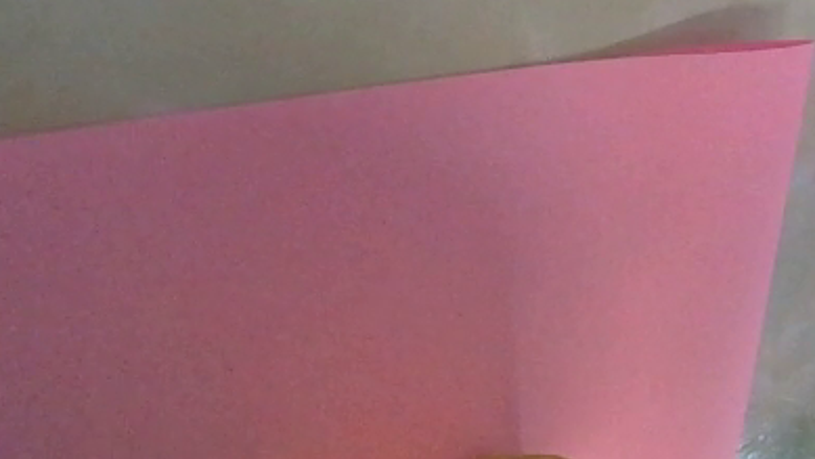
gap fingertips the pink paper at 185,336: 4.7 cm
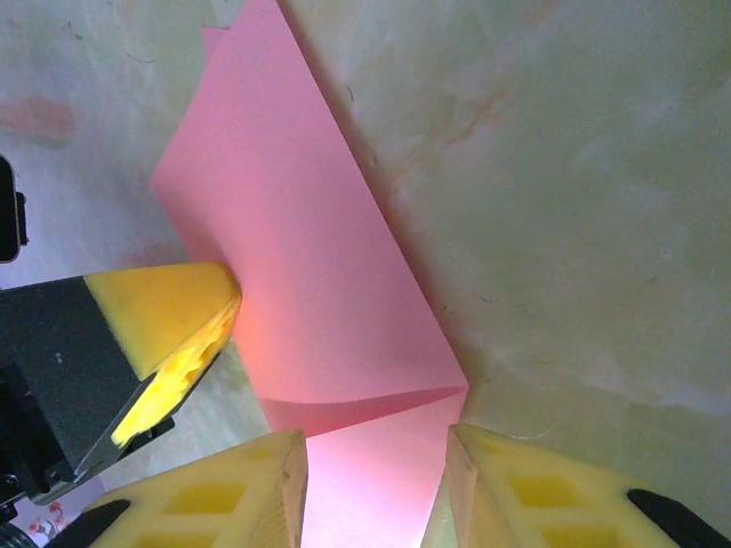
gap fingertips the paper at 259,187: 7.7 cm
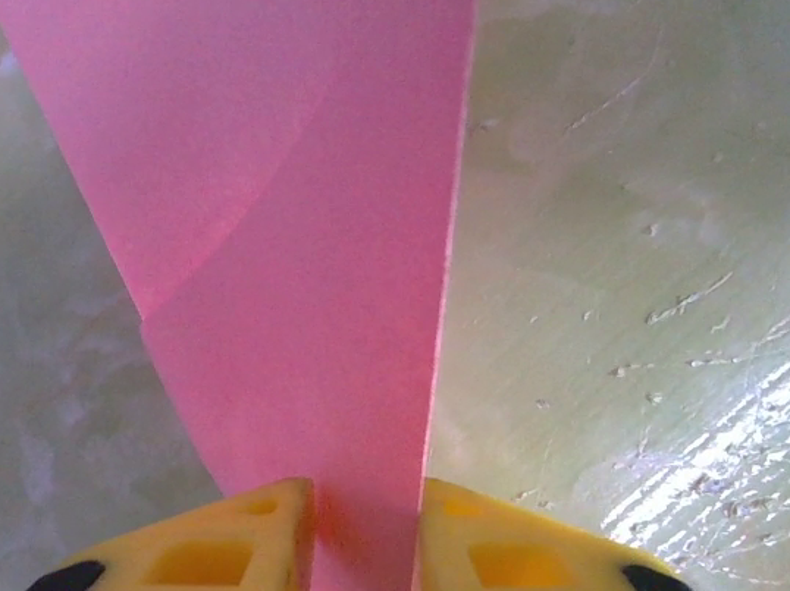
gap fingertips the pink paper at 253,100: 7.5 cm
